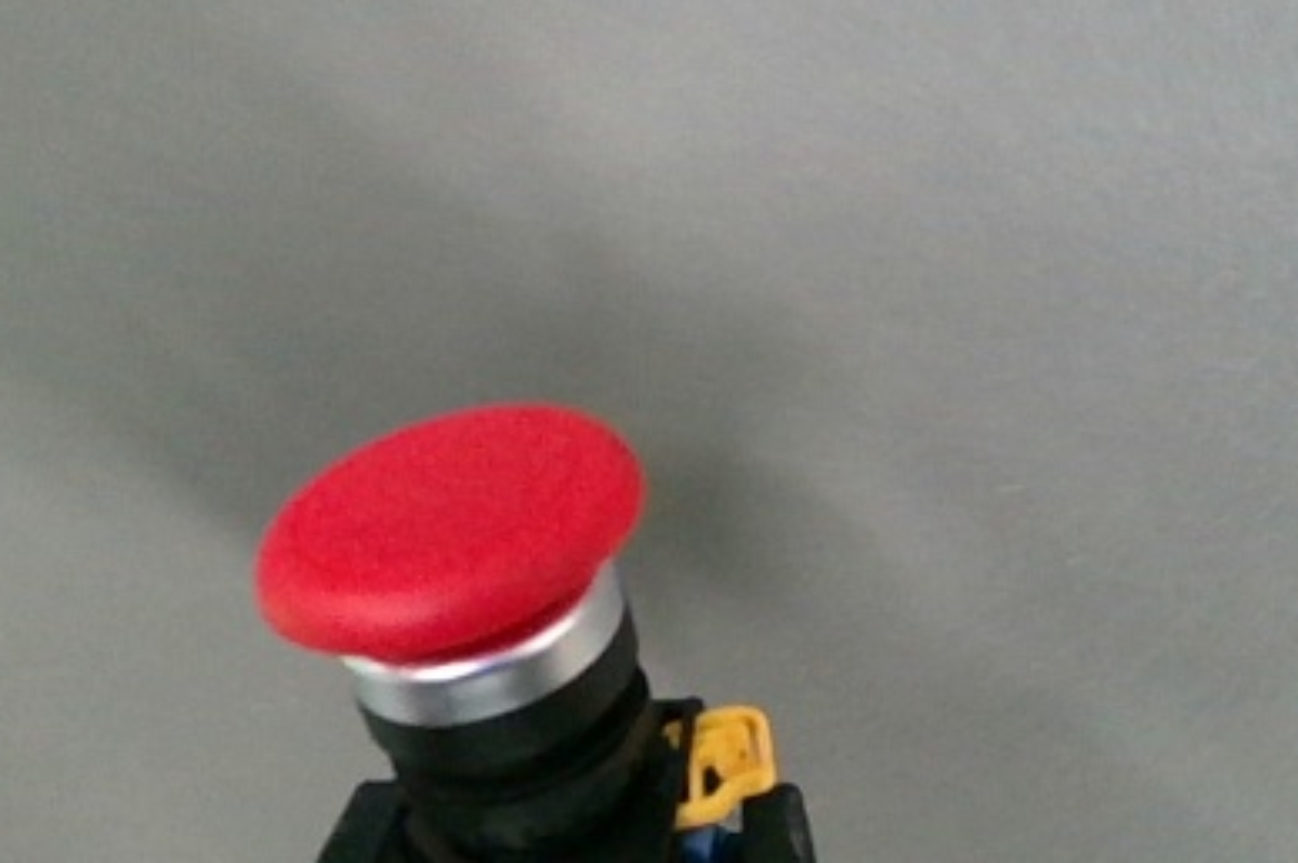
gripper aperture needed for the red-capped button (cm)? 3.8
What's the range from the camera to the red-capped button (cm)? 12.4
